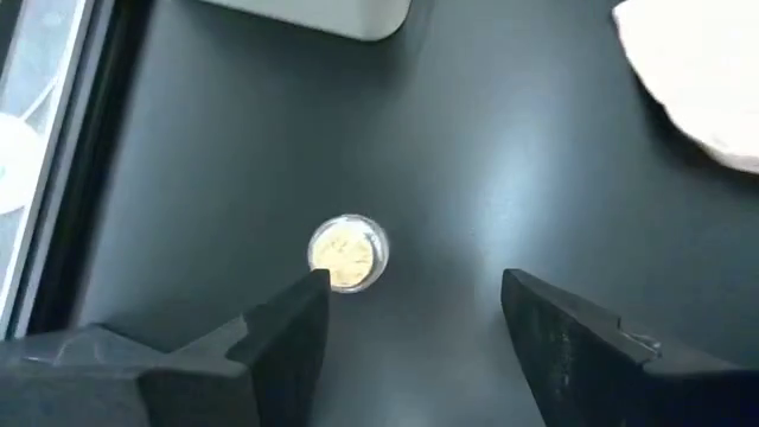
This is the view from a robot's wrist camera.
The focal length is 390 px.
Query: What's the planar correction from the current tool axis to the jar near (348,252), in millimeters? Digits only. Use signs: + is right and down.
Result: [-27, 24]
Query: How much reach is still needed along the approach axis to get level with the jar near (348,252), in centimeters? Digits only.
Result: 7.3
